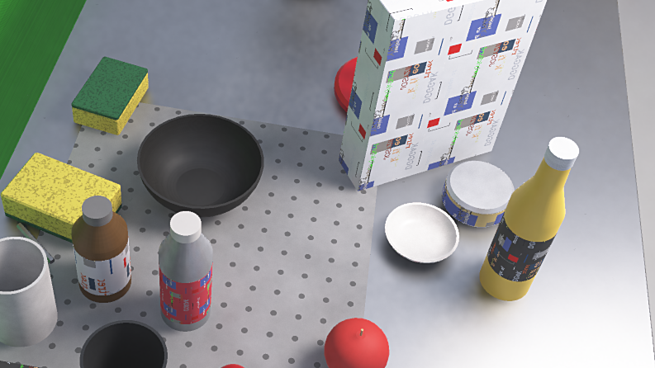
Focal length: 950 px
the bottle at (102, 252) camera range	96.6 centimetres
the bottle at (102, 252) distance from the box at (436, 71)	41.6 centimetres
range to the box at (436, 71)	106.7 centimetres
